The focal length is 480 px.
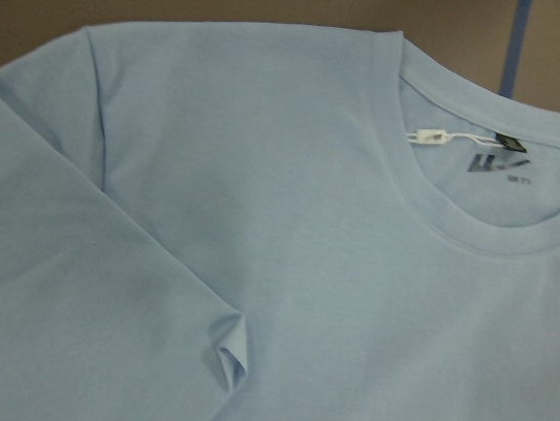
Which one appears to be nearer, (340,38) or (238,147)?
(238,147)

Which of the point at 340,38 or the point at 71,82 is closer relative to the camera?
the point at 71,82

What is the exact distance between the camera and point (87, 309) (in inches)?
8.27

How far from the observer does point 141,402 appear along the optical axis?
0.211m

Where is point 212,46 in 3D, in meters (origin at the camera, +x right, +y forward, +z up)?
(-0.034, 0.245, 0.083)

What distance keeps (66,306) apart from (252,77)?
142 mm

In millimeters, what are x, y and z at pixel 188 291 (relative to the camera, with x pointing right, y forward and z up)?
(-43, 224, -38)

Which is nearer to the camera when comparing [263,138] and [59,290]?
[59,290]

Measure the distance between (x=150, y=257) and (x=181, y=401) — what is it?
0.221 ft

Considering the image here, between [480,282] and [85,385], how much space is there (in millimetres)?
212

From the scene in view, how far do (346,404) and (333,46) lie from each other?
0.189 metres

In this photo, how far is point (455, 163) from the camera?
0.915 ft

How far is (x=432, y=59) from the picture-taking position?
0.930 ft

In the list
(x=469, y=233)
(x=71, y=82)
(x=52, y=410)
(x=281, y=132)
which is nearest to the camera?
(x=52, y=410)

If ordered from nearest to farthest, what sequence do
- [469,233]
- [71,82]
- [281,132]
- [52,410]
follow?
[52,410] → [71,82] → [281,132] → [469,233]

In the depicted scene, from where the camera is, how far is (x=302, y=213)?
246 mm

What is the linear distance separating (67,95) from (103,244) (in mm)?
70

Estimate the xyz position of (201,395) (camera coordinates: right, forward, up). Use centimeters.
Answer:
(-3.6, 21.8, -8.5)

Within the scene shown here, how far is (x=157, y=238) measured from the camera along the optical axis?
0.223m

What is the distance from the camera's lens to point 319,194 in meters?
0.250

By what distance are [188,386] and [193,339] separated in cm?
2.1

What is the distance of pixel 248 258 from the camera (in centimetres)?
23.4

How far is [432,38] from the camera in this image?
286 millimetres
